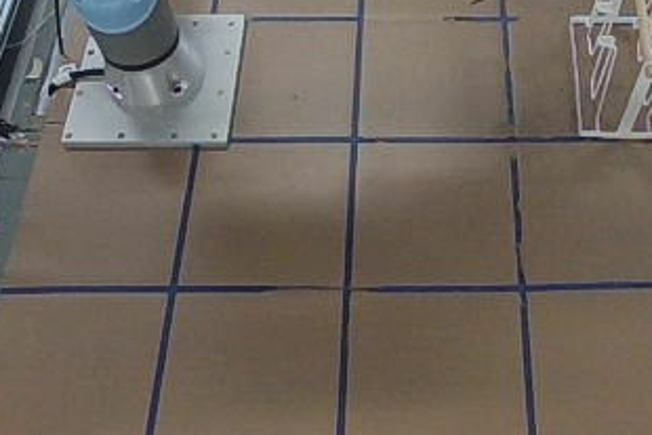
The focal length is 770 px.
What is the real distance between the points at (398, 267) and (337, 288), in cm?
9.0
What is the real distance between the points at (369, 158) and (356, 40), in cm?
22.8
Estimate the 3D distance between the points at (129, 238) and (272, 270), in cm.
21.4
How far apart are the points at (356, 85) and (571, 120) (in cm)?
34.3
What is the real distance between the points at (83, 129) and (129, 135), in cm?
7.2
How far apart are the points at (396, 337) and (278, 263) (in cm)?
19.9
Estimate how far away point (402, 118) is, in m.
1.20
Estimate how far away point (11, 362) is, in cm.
101.6
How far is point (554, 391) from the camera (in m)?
0.99
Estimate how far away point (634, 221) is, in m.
1.11
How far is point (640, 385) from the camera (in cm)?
99.5
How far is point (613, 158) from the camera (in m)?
1.16
